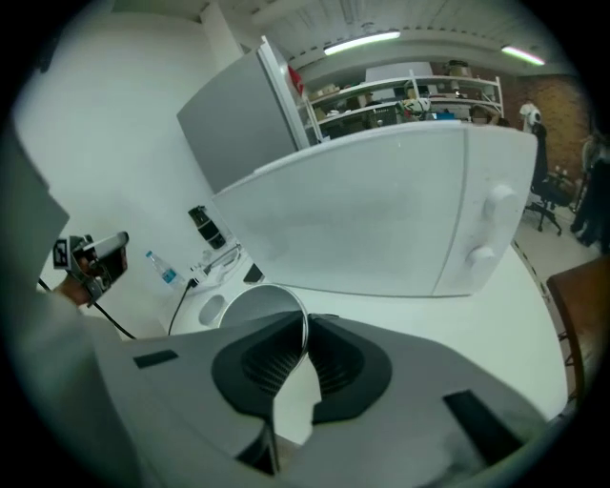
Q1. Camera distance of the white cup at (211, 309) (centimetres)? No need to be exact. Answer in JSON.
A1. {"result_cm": 28}

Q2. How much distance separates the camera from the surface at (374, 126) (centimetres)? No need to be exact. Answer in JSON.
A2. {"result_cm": 210}

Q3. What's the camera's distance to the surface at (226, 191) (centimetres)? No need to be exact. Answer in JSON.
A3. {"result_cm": 20}

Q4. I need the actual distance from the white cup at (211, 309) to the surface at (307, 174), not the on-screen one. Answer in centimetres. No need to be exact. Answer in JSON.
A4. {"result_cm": 34}

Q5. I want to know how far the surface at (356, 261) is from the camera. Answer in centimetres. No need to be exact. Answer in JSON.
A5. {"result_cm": 20}

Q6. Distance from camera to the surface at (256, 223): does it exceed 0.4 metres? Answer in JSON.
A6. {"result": false}

